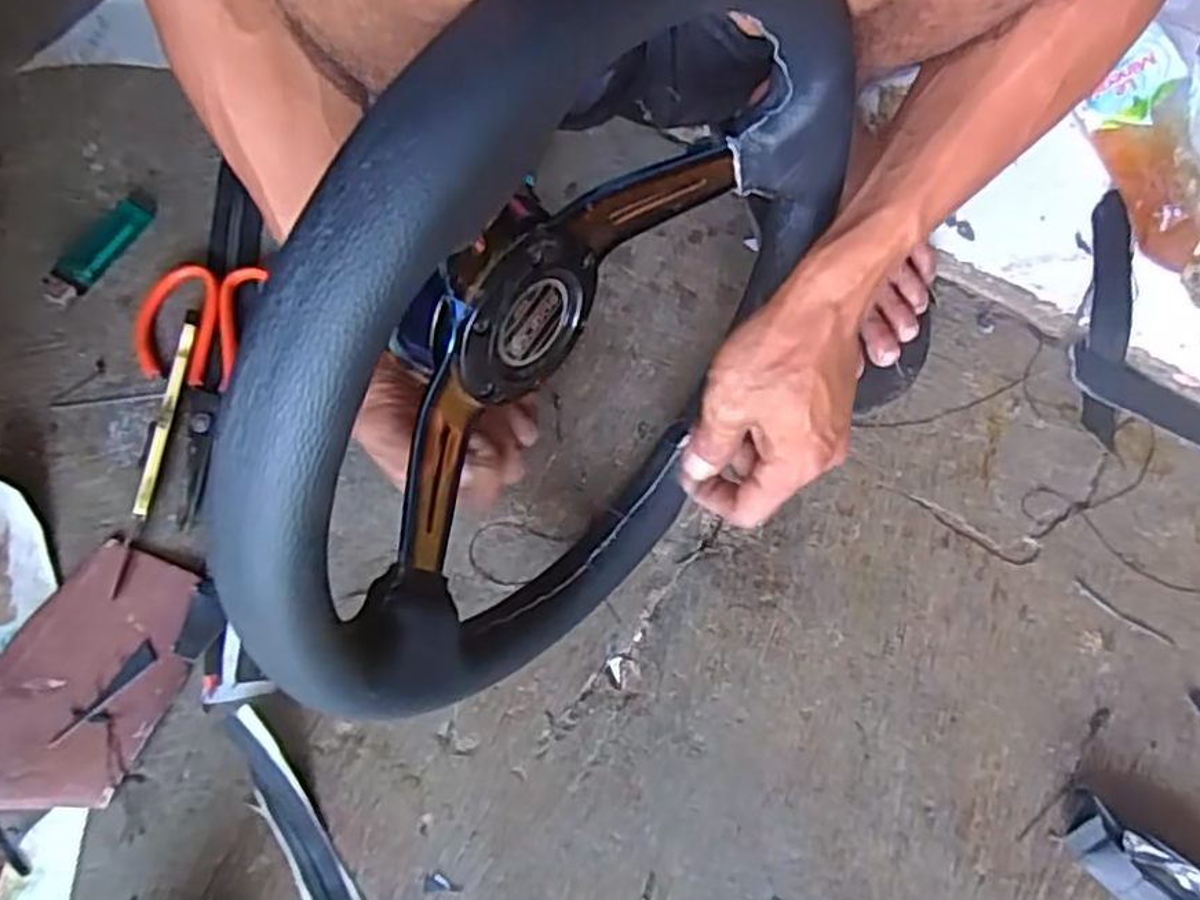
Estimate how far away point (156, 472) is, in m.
0.495
